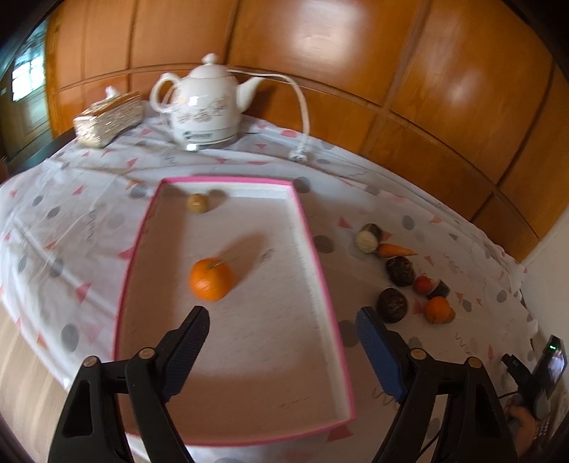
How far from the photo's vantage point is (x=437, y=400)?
15.9 cm

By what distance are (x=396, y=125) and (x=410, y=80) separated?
0.11m

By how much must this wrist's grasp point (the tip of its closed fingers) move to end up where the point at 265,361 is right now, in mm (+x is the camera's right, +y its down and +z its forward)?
(-14, 60, 34)

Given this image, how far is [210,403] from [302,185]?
0.31 m

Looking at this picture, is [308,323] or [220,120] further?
[220,120]

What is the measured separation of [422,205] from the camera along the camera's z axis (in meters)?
0.40

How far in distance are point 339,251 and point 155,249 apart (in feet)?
0.71

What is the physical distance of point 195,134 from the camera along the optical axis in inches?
13.26

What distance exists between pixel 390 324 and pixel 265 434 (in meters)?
0.18

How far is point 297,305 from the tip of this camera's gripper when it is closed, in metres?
0.08

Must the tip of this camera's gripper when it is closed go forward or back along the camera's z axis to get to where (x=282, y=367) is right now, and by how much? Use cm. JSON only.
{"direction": "forward", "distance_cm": 3.3}

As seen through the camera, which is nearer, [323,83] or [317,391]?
[317,391]

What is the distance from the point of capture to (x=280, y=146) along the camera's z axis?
0.42 m

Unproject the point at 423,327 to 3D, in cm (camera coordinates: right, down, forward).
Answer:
(18.1, 10.3, 22.6)

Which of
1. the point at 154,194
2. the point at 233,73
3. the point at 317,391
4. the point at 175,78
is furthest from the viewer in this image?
the point at 233,73

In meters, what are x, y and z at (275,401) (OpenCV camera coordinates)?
(-0.006, 0.123, 0.144)

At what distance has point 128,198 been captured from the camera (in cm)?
24.9

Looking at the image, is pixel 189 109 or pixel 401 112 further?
pixel 401 112

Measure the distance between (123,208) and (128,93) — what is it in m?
0.38

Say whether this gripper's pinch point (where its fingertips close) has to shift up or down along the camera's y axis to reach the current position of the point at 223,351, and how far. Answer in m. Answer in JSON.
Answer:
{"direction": "down", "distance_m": 0.051}

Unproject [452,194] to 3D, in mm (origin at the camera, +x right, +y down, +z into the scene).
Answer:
(422, -132, 412)

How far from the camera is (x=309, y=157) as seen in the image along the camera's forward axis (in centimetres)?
41.8

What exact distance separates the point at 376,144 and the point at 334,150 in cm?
9.6

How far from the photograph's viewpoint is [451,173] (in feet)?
1.24

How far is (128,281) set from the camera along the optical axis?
0.16 metres

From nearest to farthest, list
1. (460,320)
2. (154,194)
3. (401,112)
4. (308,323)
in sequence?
1. (308,323)
2. (154,194)
3. (460,320)
4. (401,112)

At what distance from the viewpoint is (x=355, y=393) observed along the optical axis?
6.32 inches
